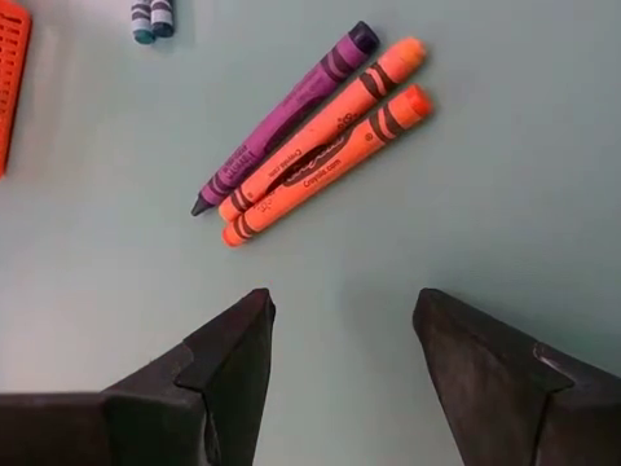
**What's the distance between the gripper's fingertips and the purple crayon?**
6.2 centimeters

